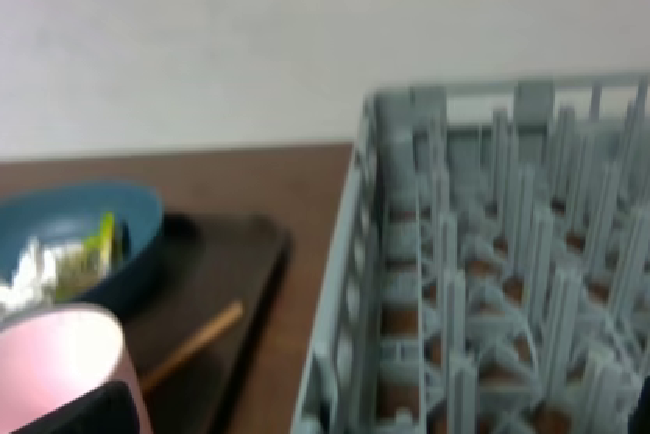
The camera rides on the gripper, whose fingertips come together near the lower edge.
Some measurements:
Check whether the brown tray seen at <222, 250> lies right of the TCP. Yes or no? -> No.
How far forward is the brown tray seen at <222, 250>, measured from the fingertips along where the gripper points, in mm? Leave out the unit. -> 320
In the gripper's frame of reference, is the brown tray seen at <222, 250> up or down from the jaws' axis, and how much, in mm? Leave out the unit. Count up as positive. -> -118
